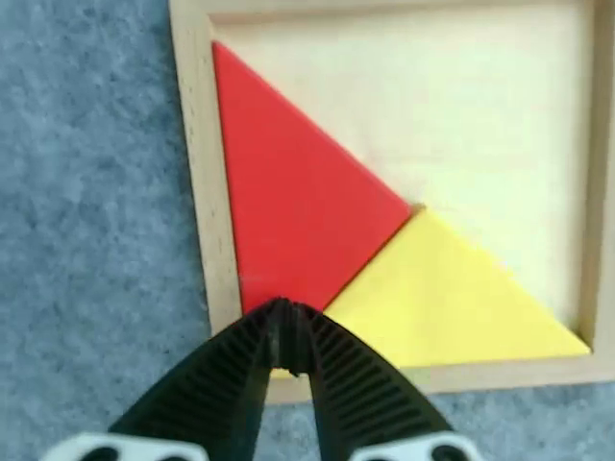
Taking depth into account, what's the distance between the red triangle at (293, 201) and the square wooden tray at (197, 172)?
2.6 cm
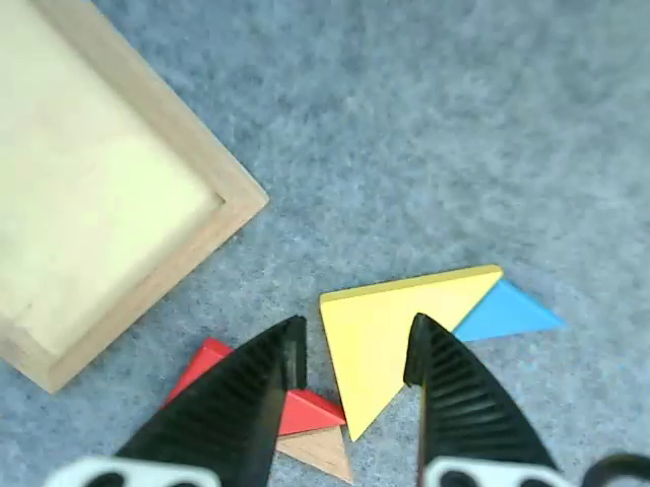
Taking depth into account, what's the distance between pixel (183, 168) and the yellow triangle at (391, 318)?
9.3 cm
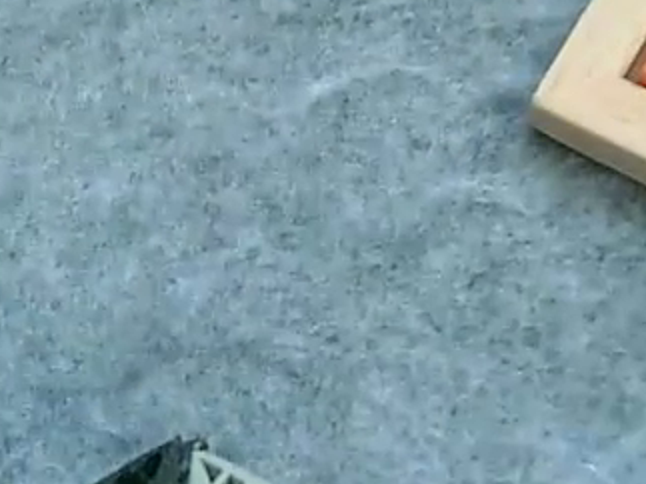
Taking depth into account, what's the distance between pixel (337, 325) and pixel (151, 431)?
3.5 cm
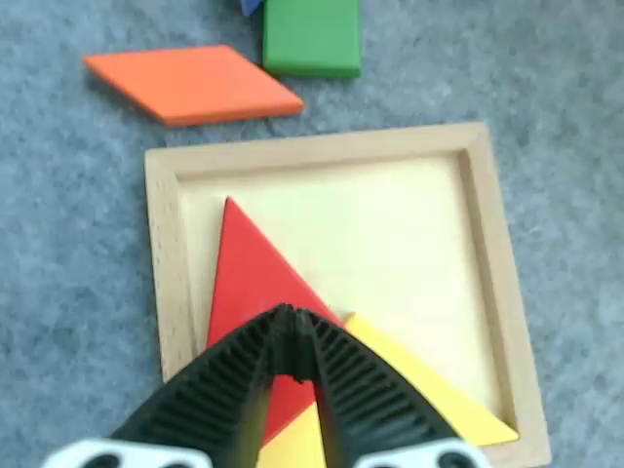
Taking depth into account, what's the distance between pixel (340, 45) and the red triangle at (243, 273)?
8.8 cm
